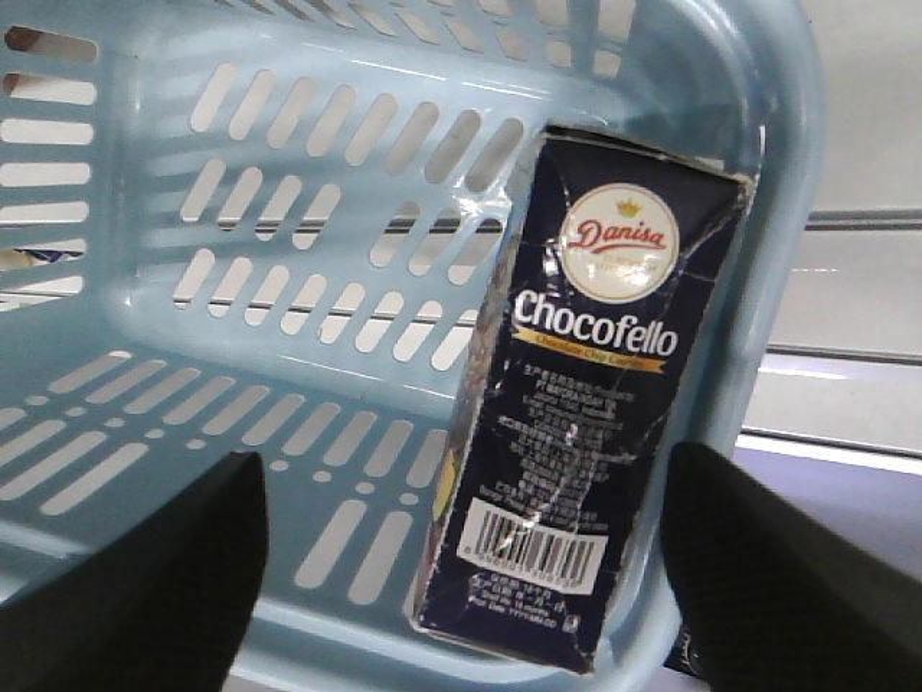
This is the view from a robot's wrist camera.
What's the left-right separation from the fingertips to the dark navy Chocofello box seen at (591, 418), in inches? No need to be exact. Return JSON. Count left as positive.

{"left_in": -1}

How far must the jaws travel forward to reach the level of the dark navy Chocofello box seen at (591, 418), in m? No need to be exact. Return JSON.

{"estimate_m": 0.02}

